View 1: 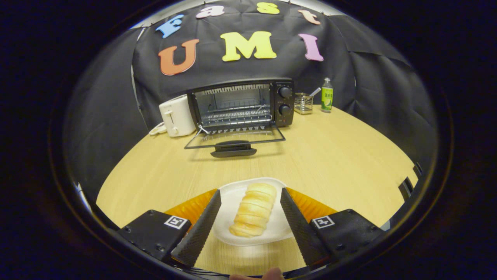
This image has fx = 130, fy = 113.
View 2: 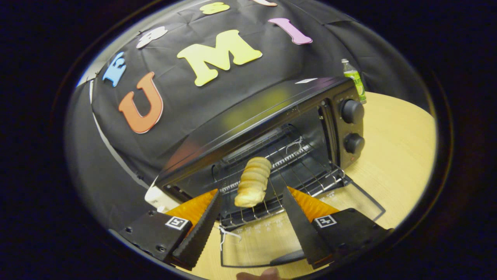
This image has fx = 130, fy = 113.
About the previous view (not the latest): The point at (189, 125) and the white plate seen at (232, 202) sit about 37cm from each other.
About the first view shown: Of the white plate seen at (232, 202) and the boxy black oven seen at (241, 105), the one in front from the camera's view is the white plate.
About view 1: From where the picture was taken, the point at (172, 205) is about 18cm away.
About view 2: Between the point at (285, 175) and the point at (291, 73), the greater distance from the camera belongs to the point at (291, 73).
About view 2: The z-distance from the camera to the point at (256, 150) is 34cm.
